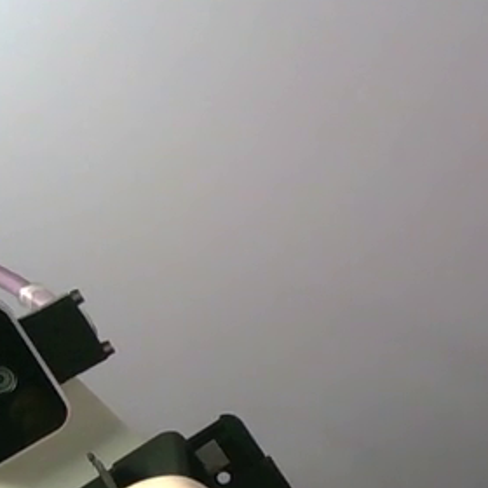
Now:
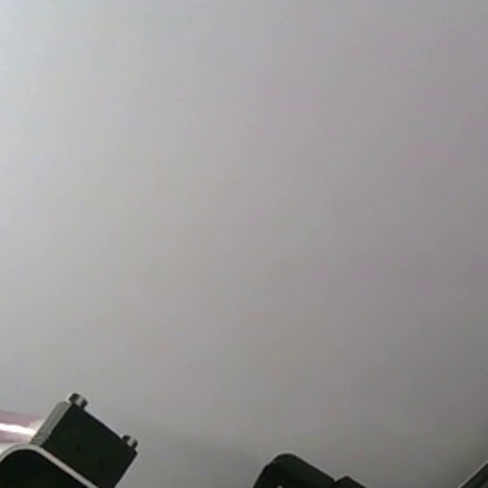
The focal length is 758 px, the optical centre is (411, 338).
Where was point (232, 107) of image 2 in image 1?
[335, 146]
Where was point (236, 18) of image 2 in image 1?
[362, 70]
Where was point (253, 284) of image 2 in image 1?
[305, 312]
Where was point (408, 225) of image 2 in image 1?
[463, 298]
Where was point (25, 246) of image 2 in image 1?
[112, 218]
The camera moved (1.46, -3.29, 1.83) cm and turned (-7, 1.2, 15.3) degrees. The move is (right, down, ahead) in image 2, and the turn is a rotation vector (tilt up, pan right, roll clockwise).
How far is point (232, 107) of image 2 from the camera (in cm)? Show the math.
In image 1: (335, 146)
Lens distortion: small
Corrected for the turn = (335, 146) rotated by (7, -1.2, -15.3) degrees = (253, 75)
Disparity in y = 75 − 107 = -32 px
Pixels from centre = 75 − 338 = -263 px
Depth = (focal length × move down − pixels from centre × move ahead) / disparity = (758 × (-3.29) − (-263) × 1.83) / (-32) = (-2493.82 − (-481.29)) / (-32) = -2012.53 / (-32) = 62.9 cm
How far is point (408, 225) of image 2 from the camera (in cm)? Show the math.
In image 1: (463, 298)
Lens distortion: small
Corrected for the turn = (463, 298) rotated by (7, -1.2, -15.3) degrees = (423, 195)
Disparity in y = 195 − 225 = -30 px
Pixels from centre = 195 − 338 = -143 px
Depth = (focal length × move down − pixels from centre × move ahead) / disparity = (758 × (-3.29) − (-143) × 1.83) / (-30) = (-2493.82 − (-261.69)) / (-30) = -2232.13 / (-30) = 74.4 cm
